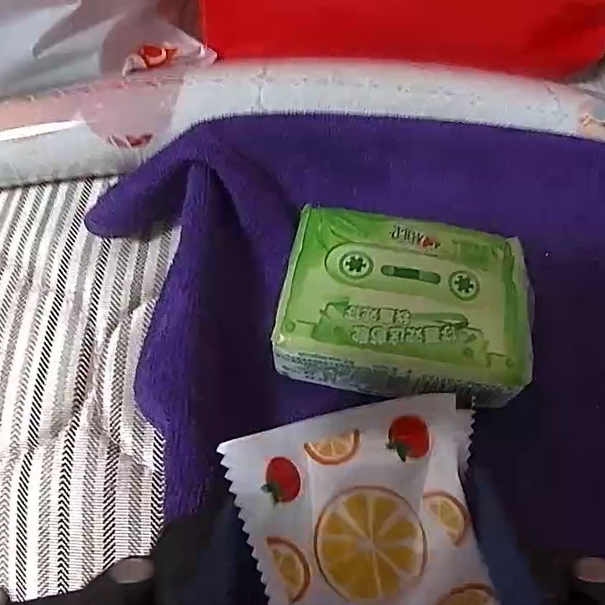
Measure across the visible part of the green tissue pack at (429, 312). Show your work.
Actual size ≈ 7.5 cm
Edges: (280, 290), (530, 327)
Size in the image = √((530 − 280)² + (327 − 290)²) = 253 px
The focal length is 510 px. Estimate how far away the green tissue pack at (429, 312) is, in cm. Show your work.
Distance from the camera = focal length × actual size ÷ size in the image = 510 × 7.5 ÷ 253 = 15.1 cm
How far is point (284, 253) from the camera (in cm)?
17.2
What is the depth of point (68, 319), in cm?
16.3
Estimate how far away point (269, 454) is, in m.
0.111
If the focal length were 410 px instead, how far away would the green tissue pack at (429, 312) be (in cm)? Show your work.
Distance from the camera = focal length × actual size ÷ size in the image = 410 × 7.5 ÷ 253 = 12.2 cm
